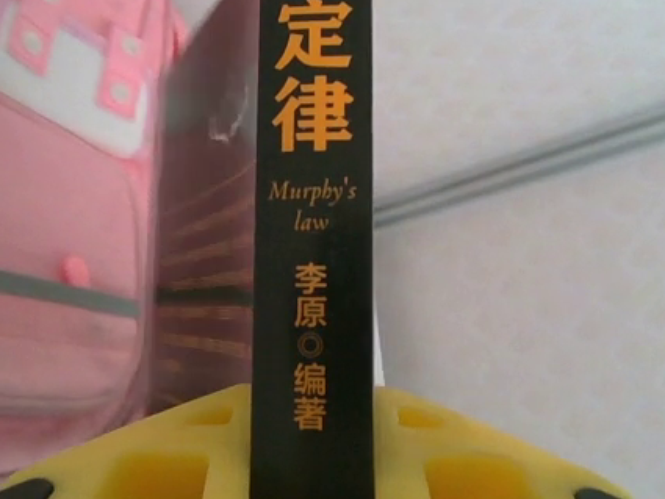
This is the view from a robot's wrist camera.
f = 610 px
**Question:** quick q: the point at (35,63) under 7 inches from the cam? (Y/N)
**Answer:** N.

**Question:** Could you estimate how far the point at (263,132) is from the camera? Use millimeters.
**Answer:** 66 millimeters.

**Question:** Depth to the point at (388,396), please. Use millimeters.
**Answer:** 85 millimeters.

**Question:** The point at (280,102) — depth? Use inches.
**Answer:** 3 inches.

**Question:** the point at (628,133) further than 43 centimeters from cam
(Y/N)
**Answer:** Y.

